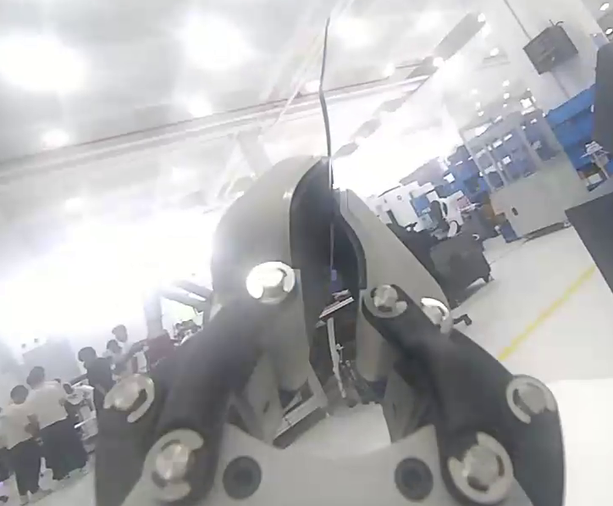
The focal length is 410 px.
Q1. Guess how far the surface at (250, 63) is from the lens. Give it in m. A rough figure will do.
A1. 5.2

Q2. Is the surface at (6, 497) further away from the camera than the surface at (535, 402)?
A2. yes

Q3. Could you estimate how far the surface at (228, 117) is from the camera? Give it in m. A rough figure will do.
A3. 5.7

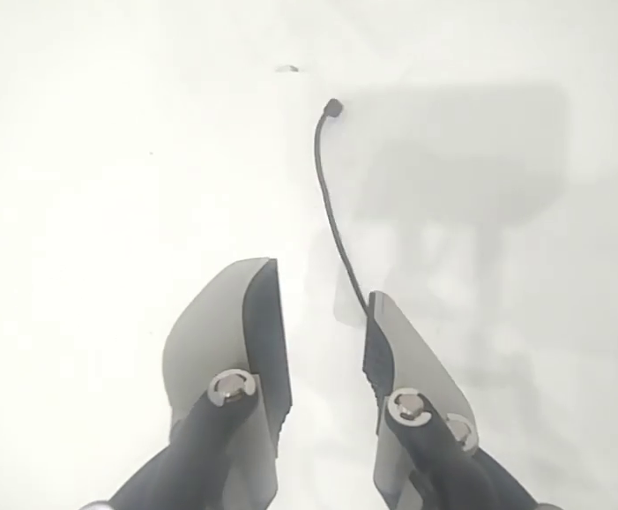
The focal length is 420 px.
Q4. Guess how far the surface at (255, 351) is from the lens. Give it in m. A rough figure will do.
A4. 0.1

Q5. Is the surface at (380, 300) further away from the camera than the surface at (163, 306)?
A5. no

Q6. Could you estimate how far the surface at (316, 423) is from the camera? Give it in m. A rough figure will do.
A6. 0.2

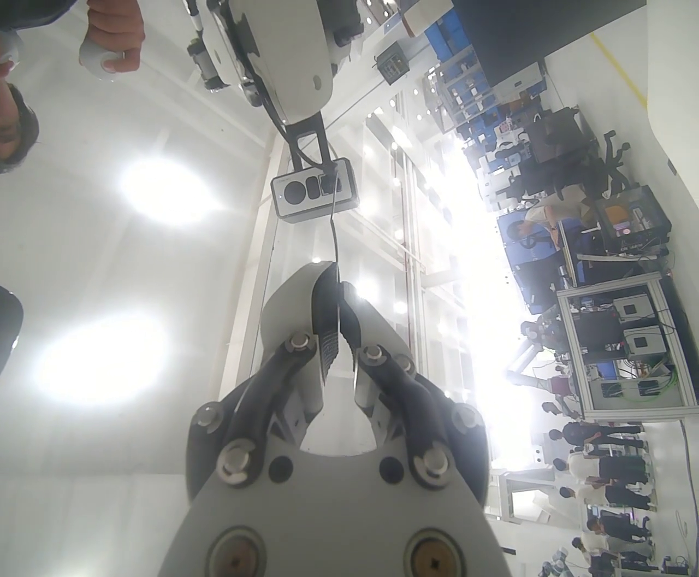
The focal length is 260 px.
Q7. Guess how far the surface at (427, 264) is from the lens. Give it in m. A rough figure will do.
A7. 6.0

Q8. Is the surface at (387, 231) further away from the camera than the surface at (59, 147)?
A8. yes

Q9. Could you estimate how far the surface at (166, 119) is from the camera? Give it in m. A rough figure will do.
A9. 4.0

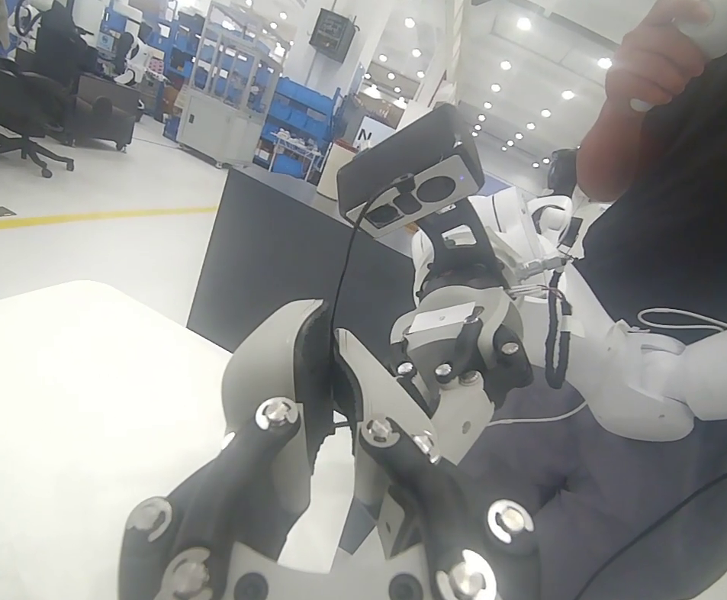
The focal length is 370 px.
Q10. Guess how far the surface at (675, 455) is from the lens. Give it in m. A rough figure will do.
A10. 0.4

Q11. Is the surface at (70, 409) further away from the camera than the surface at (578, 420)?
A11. no

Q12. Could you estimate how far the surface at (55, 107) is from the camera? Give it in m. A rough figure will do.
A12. 2.8

